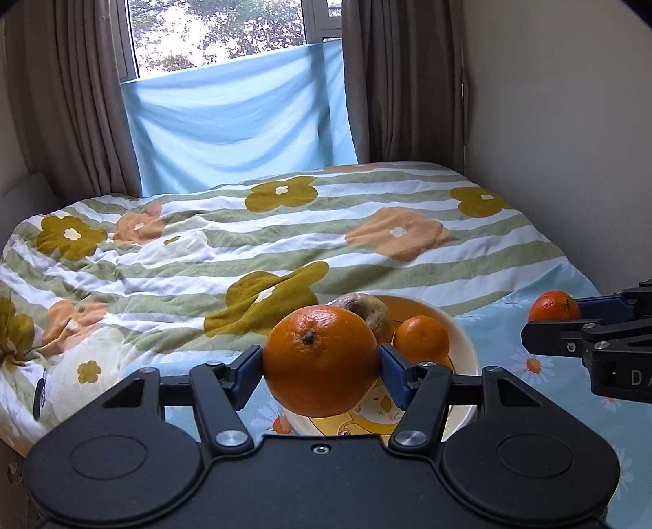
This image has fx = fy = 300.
closer to camera: the surface at (x=543, y=133) or the surface at (x=211, y=405)? Use a full sentence. Between the surface at (x=543, y=133) and the surface at (x=211, y=405), the one closer to the camera is the surface at (x=211, y=405).
camera to the surface at (x=196, y=394) distance pls
Roughly is fine. Use a full sentence. Relative to the camera, the surface at (x=196, y=394) sits at a depth of 0.08 meters.
Judging from the image, how far is the surface at (x=410, y=118) from the surface at (x=270, y=462)? Roughly is fine. Use a full sentence. The vector from the surface at (x=410, y=118) to the surface at (x=270, y=462) has a length of 1.51 meters.
